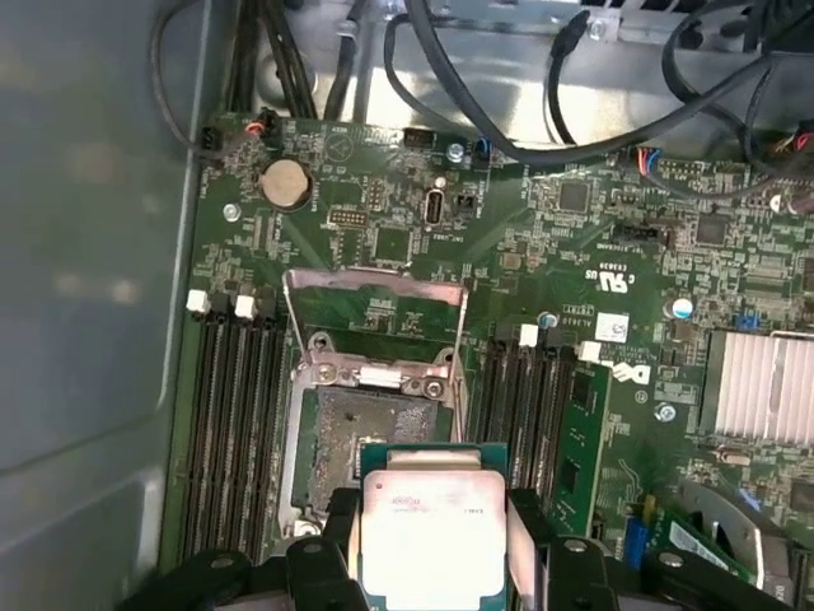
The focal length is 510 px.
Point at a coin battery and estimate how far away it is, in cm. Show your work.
Location: (286, 185)
Opposite edges: (271, 162), (302, 205)
Size in pixels = √((302 − 271)² + (205 − 162)²) = 53 px
True size ≈ 2.3 cm
Depth = focal length × true size ÷ size in pixels = 510 × 2.3 ÷ 53 = 22.1 cm
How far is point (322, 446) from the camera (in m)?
0.216
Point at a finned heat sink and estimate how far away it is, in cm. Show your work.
Location: (763, 383)
Opposite edges: (763, 438), (774, 336)
Size in pixels = √((774 − 763)² + (438 − 336)²) = 103 px
True size ≈ 4.1 cm
Depth = focal length × true size ÷ size in pixels = 510 × 4.1 ÷ 103 = 20.3 cm
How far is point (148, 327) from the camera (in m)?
0.202
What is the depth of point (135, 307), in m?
0.191
